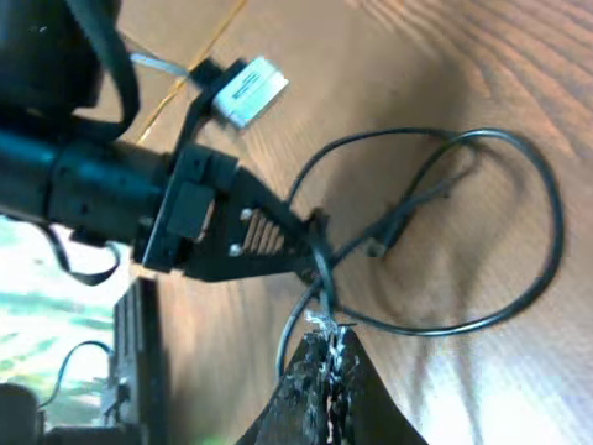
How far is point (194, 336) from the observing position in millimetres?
400

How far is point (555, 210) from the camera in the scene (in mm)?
204

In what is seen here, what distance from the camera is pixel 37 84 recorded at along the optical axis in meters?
0.186

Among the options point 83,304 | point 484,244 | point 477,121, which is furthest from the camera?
point 83,304

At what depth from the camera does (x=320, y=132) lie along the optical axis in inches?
14.86

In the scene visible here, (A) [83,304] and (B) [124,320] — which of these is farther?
(A) [83,304]

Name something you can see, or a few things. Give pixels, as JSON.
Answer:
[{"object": "thin black cable", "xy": [323, 291]}]

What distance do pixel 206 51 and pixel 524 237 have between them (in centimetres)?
63.7

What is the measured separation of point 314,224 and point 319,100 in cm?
19.3

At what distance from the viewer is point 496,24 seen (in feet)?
0.911

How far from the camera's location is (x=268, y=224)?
23.1 cm

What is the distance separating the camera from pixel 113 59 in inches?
7.03

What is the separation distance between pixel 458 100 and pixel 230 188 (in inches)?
6.93

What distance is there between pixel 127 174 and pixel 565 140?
9.26 inches

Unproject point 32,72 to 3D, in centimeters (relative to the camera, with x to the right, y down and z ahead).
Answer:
(-11.6, -6.7, 18.3)

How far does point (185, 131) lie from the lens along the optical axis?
0.729 ft

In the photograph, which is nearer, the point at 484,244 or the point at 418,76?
the point at 484,244

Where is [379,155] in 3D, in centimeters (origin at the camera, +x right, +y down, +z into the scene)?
(6.6, -5.3, 31.1)
